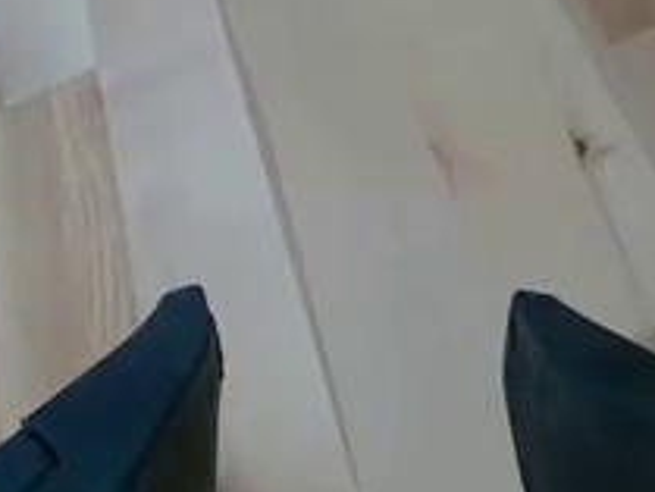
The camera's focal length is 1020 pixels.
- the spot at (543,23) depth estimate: 11 inches
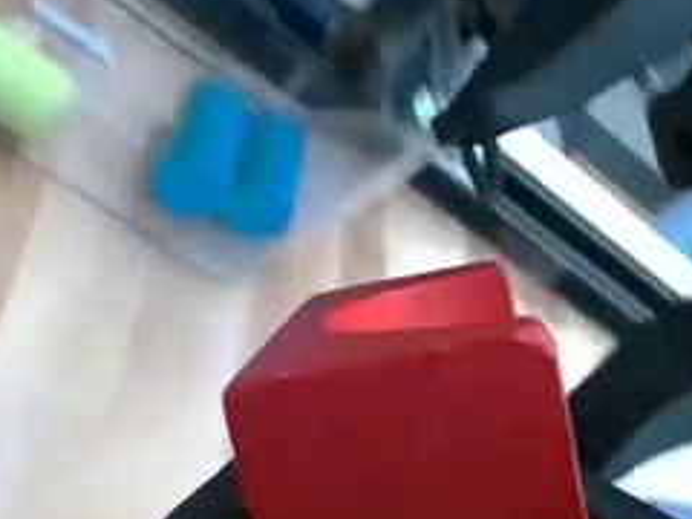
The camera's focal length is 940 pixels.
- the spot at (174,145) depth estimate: 15 inches
